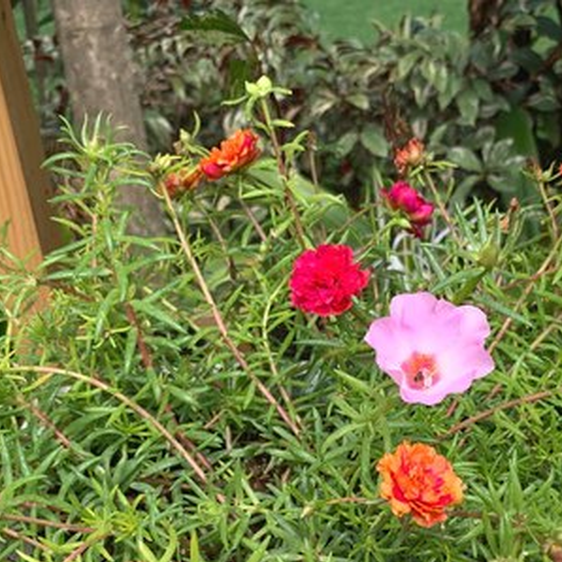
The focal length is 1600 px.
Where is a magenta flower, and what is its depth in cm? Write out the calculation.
Position in the image: (430, 346)
Edge pixels: (368, 330), (493, 363)
Apparent span = sqrt((493 - 368)**2 + (363 - 330)**2) = 129 px
True span ~ 6.0 cm
Distance = focal length * true span / apparent span = 1600 * 6.0 / 129 = 74.4 cm
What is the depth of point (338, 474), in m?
0.787
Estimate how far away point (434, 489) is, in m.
0.676
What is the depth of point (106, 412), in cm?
80.9
